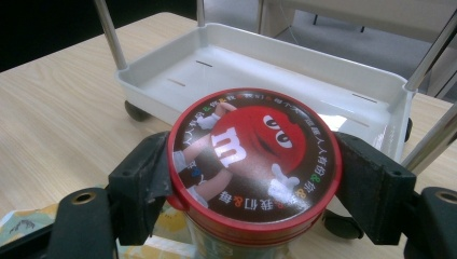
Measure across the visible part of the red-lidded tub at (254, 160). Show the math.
Real size: about 5.7 cm
Opposite edges: (170, 173), (341, 173)
Size in the image = 341 - 170 = 171 px
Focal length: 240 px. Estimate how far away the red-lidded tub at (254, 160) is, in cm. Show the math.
Distance from the camera = focal length * real size / size in the image = 240 * 5.7 / 171 = 8.0 cm
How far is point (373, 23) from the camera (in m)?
1.444
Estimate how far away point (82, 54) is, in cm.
46.6
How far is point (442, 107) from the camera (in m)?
0.373
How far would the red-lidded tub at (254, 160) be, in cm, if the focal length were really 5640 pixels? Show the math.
Distance from the camera = focal length * real size / size in the image = 5640 * 5.7 / 171 = 188.0 cm
